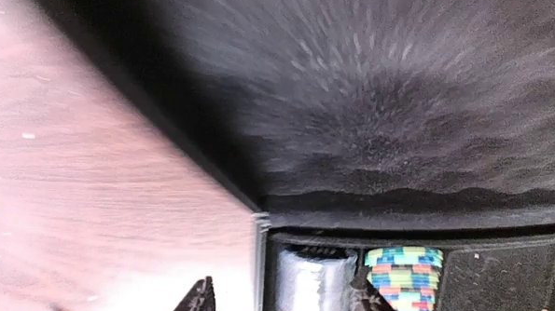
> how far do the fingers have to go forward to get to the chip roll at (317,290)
2.5 centimetres.
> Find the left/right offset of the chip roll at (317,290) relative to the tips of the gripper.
1.7 centimetres right.
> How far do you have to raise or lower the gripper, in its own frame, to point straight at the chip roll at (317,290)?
3.3 centimetres down.
